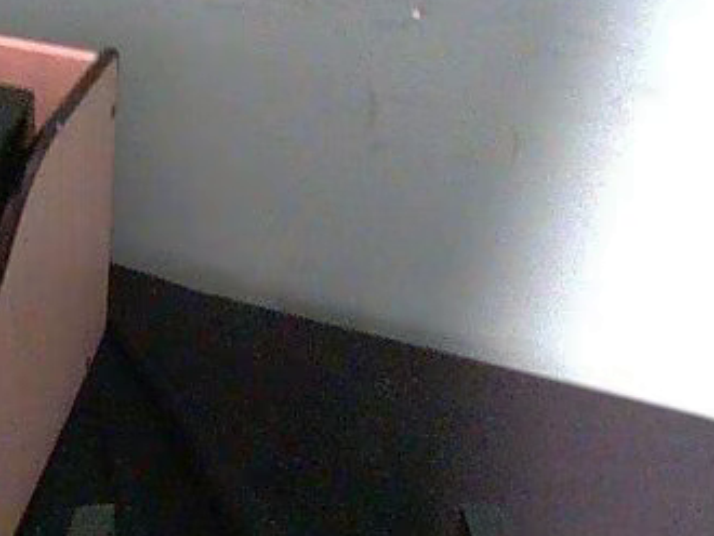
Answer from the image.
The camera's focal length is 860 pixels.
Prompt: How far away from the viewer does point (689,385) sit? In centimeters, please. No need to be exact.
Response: Around 45 cm.

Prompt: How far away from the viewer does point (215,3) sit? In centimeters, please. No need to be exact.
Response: Around 36 cm.

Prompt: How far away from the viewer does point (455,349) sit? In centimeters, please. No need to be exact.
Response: Around 45 cm.

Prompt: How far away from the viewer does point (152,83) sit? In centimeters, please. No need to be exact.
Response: Around 38 cm.

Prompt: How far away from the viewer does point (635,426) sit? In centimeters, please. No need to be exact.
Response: Around 41 cm.

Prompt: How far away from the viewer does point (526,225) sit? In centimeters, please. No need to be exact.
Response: Around 40 cm.

